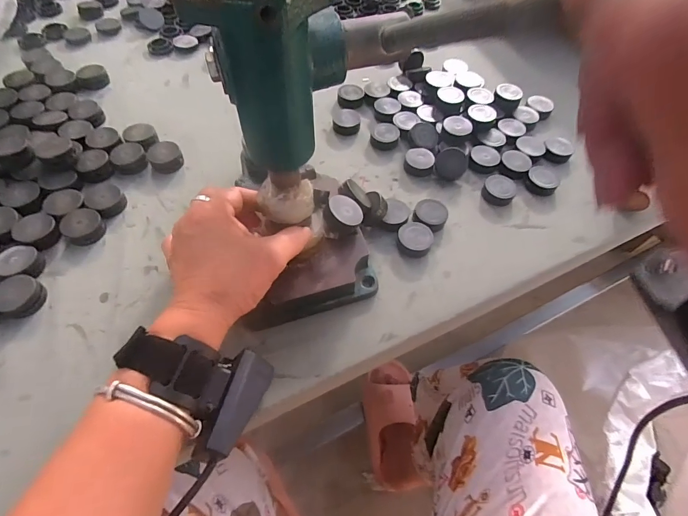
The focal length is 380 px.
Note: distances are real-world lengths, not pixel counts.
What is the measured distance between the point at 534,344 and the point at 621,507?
13.42 inches

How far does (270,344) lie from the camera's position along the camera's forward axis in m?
0.305

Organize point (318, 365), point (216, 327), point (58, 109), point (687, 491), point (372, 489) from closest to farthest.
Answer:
point (216, 327), point (318, 365), point (58, 109), point (687, 491), point (372, 489)

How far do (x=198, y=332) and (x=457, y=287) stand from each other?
8.68 inches

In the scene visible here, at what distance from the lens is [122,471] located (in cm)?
17.5

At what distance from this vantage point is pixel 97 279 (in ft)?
1.073

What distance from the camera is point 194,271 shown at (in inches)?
9.31

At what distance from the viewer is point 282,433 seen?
0.819 m

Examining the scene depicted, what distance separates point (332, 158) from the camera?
42.5cm

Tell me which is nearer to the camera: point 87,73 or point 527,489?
point 527,489

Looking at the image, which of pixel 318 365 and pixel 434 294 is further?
pixel 434 294

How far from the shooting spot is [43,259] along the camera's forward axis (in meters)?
0.332

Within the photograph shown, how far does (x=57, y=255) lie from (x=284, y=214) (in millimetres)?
225

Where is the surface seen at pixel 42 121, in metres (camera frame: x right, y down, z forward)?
(-0.330, -0.149, 0.411)

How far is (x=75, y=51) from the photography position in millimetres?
510

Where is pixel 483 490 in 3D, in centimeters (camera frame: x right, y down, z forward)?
(13.2, 22.0, 35.6)

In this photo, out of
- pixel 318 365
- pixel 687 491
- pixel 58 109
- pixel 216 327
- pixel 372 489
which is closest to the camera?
pixel 216 327

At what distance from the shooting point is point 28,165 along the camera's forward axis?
37.3 cm

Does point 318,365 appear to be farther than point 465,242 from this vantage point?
No

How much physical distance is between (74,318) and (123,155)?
178 millimetres

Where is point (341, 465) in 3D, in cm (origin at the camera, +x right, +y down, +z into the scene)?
(-0.5, 45.4, 82.3)

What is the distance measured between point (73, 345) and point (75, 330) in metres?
0.013

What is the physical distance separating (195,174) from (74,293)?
0.162 m
